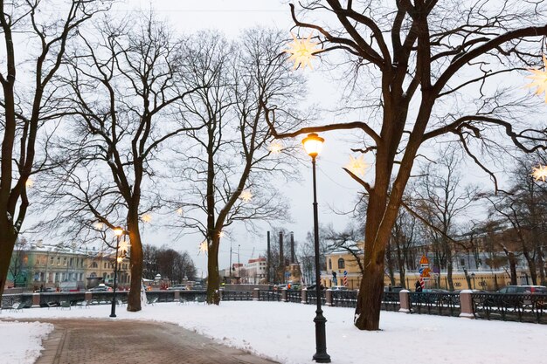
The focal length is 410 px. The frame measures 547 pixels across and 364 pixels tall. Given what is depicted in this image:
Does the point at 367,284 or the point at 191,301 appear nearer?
the point at 367,284

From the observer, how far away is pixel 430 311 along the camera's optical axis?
2105cm

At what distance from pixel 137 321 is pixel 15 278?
6186 cm

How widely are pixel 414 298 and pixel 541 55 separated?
14775mm

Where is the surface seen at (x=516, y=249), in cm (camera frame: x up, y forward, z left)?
(-677, 4153, -2450)

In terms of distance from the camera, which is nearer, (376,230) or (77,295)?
(376,230)

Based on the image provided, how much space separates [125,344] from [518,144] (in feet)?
42.0

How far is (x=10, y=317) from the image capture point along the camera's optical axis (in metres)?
22.7

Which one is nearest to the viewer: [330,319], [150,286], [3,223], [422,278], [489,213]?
[3,223]

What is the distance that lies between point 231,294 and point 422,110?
33163 millimetres

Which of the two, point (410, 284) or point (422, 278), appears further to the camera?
point (410, 284)

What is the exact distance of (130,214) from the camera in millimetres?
24219

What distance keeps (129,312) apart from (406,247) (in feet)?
112

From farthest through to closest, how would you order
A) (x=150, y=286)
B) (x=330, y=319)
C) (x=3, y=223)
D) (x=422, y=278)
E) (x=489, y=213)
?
(x=150, y=286) > (x=489, y=213) > (x=422, y=278) > (x=330, y=319) > (x=3, y=223)

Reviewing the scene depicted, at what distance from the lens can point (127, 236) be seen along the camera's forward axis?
28.2m

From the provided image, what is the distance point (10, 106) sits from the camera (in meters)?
12.8

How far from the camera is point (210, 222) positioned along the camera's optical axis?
91.8 feet

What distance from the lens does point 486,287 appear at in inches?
1999

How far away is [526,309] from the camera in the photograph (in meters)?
16.6

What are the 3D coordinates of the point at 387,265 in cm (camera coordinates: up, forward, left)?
(-1043, 5131, -1418)

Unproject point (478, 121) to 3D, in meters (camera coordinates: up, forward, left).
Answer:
(2.00, 13.66, -6.79)

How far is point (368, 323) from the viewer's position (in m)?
12.4

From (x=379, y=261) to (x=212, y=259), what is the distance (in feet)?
54.7
